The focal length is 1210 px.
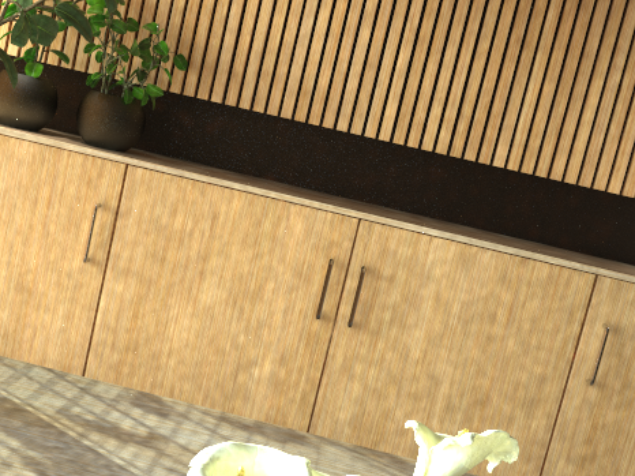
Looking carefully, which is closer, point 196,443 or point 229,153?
point 196,443

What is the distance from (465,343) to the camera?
20.5 ft

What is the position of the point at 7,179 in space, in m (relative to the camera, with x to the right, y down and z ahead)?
(-1.63, -0.31, 6.28)

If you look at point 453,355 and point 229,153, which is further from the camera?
point 229,153

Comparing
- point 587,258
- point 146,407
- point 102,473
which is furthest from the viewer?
point 587,258

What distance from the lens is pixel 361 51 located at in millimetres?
6747

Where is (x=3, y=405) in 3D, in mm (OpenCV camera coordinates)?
(-702, 374, 2643)

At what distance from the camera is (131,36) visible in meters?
6.79

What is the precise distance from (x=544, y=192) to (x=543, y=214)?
123 millimetres

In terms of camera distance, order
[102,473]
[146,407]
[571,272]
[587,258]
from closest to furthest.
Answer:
[102,473], [146,407], [571,272], [587,258]

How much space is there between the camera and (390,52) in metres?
6.74

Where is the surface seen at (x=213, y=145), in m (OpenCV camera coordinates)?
(-0.61, -0.54, 7.03)

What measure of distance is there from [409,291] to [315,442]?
3320mm

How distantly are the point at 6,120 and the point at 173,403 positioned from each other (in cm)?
381

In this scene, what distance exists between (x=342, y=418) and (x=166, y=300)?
3.64ft

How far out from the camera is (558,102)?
6.73 m

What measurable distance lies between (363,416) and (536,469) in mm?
931

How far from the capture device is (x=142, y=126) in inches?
256

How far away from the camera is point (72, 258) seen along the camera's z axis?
6309 mm

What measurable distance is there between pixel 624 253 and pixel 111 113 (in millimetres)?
2981

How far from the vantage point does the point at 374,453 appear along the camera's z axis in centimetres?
300

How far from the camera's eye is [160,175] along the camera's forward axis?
20.5ft
